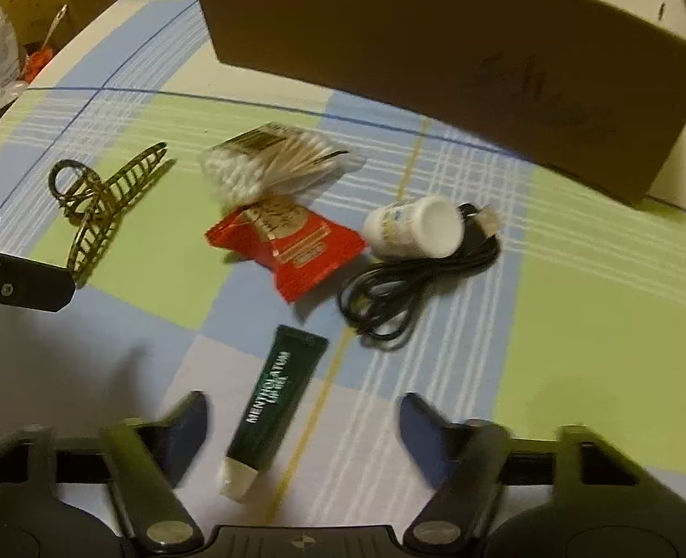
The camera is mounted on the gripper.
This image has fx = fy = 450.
How far is pixel (x=258, y=457) from where the picture was taken? (in millimetres)
Answer: 174 millimetres
How far away does pixel (x=247, y=272) sit from the point where this was shot? (in millimetres)
Answer: 234 millimetres
Quick check: how far is pixel (x=15, y=139) from pixel (x=247, y=272)? (in millimetres)
Answer: 295 millimetres
